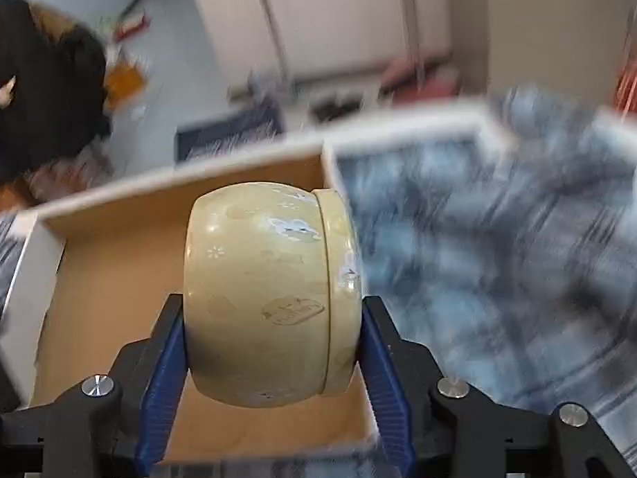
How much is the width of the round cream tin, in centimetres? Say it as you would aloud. Four centimetres
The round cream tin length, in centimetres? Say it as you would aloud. Six centimetres
